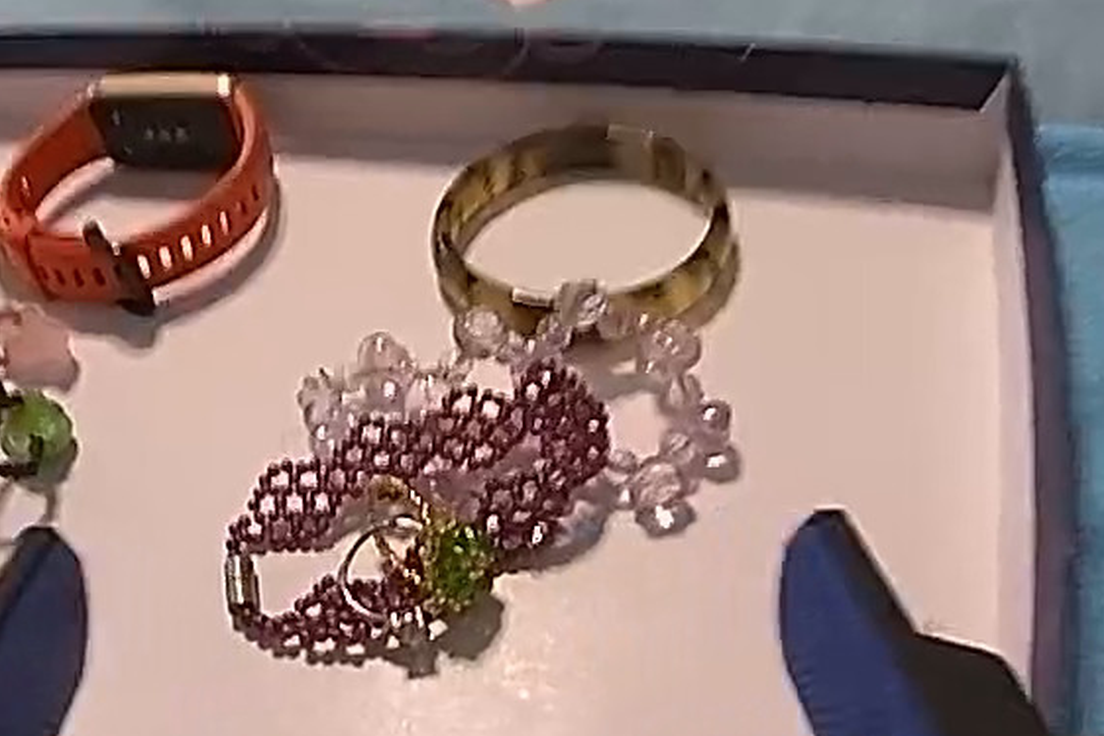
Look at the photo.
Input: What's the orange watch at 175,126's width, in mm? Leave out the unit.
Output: 66
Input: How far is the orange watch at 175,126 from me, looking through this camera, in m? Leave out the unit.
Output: 0.286
